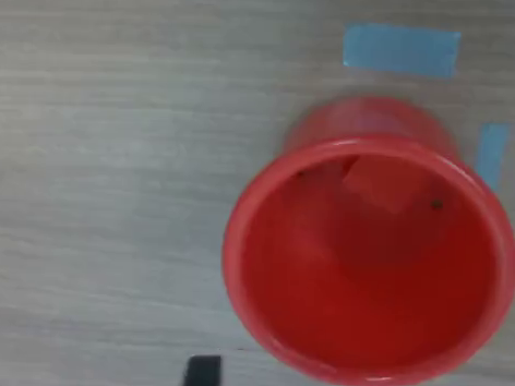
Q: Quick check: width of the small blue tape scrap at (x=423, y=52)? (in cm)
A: about 1.8 cm
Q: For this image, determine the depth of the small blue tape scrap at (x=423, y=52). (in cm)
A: about 26.4 cm
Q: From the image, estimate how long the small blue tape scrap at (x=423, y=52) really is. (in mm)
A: about 44 mm
